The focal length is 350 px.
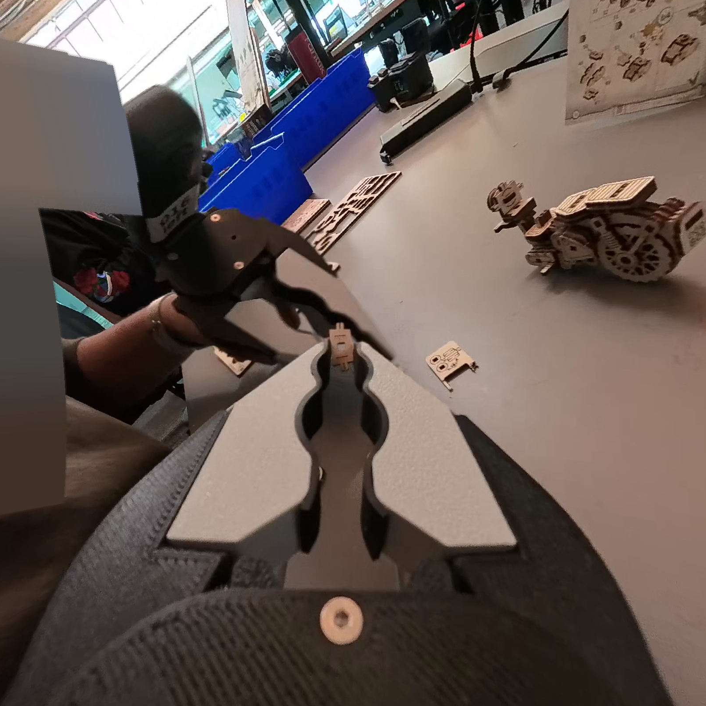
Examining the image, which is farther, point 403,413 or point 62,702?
point 403,413

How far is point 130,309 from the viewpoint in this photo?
1.088 metres

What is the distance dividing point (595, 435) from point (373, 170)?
516 millimetres

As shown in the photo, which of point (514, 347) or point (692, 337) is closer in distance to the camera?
point (692, 337)

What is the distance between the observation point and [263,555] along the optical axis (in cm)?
6.4

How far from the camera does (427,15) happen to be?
207.2 cm

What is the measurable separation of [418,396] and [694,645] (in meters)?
0.108

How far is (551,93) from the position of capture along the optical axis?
38.5 cm

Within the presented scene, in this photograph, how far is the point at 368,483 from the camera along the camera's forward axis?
0.242 ft

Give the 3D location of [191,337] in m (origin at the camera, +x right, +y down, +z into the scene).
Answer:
(-0.131, -0.012, 0.285)

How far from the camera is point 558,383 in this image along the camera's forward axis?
176mm

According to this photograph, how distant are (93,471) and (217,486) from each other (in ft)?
0.895

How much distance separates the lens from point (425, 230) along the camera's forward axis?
35.1 cm

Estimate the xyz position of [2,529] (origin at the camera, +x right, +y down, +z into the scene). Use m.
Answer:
(-0.230, 0.116, 0.219)

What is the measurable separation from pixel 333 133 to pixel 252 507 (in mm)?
985

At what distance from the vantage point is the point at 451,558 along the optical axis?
0.199 ft

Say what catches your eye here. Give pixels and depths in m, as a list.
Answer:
- built wooden motorcycle model [598,232]: 0.185 m
- instruction sheet [663,21]: 0.248 m

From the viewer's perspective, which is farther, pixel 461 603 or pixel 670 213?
pixel 670 213
